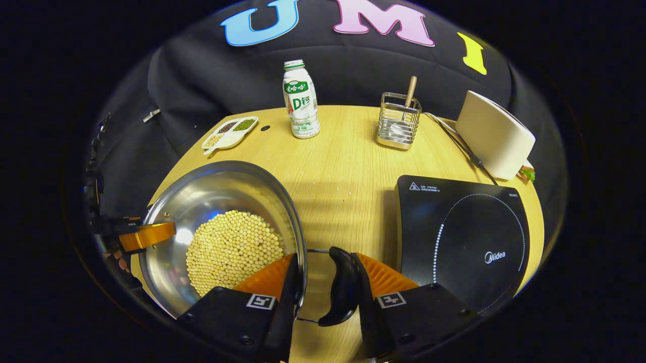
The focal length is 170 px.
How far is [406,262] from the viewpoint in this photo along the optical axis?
12.5 cm

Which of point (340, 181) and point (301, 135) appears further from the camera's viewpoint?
point (301, 135)

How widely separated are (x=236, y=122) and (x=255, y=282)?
1.740ft

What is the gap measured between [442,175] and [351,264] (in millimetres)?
268

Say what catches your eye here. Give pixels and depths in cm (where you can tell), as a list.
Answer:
- white toaster [494, 133]
- spoon [411, 91]: 26.6 cm
- steel pot [217, 191]: 20.1 cm
- wooden table [343, 166]: 29.1 cm
- black induction cooktop [464, 242]
- drink bottle [299, 101]: 27.9 cm

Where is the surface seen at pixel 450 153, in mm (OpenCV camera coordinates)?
(302, -86, 289)

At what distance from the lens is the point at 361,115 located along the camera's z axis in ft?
1.384

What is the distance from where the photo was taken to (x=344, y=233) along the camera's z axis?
0.678ft

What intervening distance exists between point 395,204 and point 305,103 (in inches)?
10.72

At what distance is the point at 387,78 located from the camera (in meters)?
0.443

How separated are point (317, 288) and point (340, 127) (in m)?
0.382

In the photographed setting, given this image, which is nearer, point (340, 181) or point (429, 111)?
point (340, 181)

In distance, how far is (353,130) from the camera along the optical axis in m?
0.369

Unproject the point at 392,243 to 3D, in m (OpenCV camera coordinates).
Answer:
(0.092, 0.087, 0.187)

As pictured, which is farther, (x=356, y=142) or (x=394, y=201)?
(x=356, y=142)

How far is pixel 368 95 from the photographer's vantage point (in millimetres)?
521

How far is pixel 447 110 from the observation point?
47.4cm

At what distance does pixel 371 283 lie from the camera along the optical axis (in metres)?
0.081
